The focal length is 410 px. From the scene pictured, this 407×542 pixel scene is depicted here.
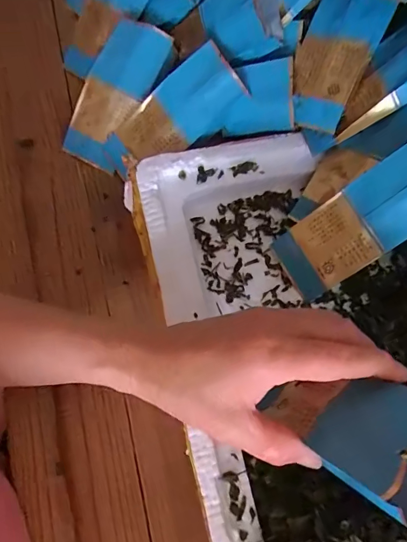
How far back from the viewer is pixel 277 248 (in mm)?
328

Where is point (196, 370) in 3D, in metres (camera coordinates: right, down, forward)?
(-0.004, 0.052, 0.214)

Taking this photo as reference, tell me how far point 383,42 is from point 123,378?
1.011ft

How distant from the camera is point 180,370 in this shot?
0.22 m

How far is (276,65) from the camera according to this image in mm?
335

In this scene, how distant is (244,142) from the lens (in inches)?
13.42

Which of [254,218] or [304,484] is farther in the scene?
[254,218]

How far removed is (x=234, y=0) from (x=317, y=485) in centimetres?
35.8

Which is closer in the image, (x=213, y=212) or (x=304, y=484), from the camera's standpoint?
(x=304, y=484)

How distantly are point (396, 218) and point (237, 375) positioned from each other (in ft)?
0.53

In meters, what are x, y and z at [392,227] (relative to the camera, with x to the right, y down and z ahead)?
(0.130, -0.030, 0.280)

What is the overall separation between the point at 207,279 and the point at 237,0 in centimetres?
22.1

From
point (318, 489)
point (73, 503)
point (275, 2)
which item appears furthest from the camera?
point (275, 2)

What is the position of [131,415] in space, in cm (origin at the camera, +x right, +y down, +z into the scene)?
(-5.2, 10.4, 29.5)

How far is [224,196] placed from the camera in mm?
341

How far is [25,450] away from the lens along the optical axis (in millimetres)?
288

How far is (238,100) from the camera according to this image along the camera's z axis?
1.092ft

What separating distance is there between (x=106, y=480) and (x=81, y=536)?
0.122 feet

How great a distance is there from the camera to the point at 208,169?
0.33m

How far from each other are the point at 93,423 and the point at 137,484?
2.07 inches

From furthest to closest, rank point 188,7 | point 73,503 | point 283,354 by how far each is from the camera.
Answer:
point 188,7
point 73,503
point 283,354

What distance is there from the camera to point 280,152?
34.1 cm

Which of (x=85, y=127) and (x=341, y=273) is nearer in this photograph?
(x=341, y=273)
